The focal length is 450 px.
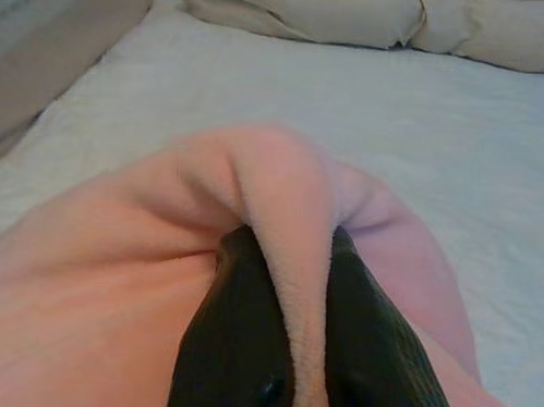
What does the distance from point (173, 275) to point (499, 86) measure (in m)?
0.939

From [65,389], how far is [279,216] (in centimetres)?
5.3

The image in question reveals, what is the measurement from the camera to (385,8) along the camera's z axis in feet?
2.964

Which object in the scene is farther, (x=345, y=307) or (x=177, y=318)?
(x=177, y=318)

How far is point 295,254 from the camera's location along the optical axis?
69 mm

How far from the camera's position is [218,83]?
2.255 feet

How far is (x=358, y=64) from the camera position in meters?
0.853

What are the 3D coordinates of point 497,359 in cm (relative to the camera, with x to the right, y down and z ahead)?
(17.7, 12.3, 35.9)

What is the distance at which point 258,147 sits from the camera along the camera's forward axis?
9.2 centimetres

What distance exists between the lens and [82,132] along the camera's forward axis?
0.518 meters

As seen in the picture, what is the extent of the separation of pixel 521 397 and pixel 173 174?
0.343m

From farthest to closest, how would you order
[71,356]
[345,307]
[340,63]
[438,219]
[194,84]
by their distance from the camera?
[340,63]
[194,84]
[438,219]
[71,356]
[345,307]

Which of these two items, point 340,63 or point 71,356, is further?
point 340,63

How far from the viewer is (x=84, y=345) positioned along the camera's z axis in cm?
9.0

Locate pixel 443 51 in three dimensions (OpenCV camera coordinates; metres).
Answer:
(0.374, -0.333, 0.981)

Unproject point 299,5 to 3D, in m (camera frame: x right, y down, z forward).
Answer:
(0.054, -0.392, 0.875)

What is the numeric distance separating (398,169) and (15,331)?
0.524 meters

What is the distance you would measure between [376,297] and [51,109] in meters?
0.583

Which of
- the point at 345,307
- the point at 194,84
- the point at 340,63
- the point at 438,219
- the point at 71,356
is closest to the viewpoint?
the point at 345,307

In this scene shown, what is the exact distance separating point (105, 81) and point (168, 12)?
15.91 inches

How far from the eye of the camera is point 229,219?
0.312 ft

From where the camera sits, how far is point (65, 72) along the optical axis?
0.614 metres
